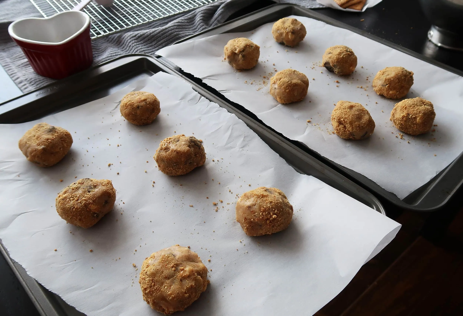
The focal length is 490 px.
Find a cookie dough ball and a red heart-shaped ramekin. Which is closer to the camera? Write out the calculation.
Cookie dough ball: at (85, 201), depth ≈ 40.3 cm
Red heart-shaped ramekin: at (55, 42), depth ≈ 53.4 cm
Depths: 40.3 < 53.4
Closer to the camera: cookie dough ball
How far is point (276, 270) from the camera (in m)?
0.383
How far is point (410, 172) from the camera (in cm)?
44.8
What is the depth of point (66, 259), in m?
0.389
